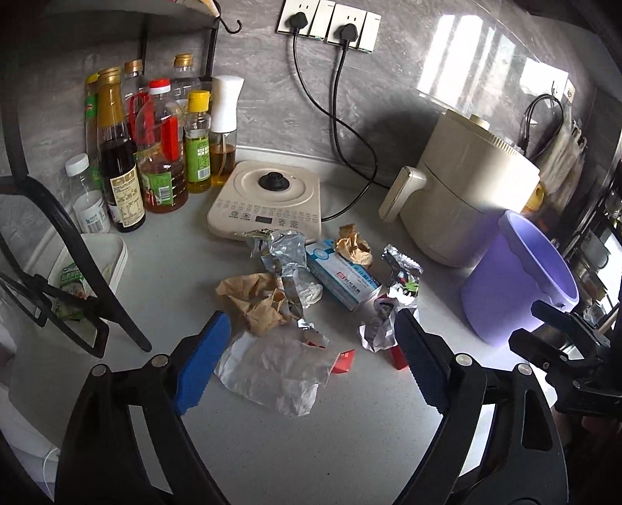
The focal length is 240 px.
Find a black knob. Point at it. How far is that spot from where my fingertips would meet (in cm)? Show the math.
Where the fingertips would meet: pixel (309, 311), depth: about 13.1 cm
Black knob: pixel (274, 182), depth: about 40.3 cm
Forward = object depth - fingertip depth = 40.3 - 13.1 = 27.2 cm
Right of the fingertips: about -6.3 cm
Down from the fingertips: about -15.2 cm
Distance = sqrt(forward^2 + right^2 + down^2) = sqrt(27.2^2 + (-6.3)^2 + (-15.2)^2) = 31.8 cm
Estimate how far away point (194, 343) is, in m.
0.08
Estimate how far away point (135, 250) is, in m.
0.28
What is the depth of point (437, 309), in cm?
32.9
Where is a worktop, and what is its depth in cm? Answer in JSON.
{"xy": [272, 446], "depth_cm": 16.5}
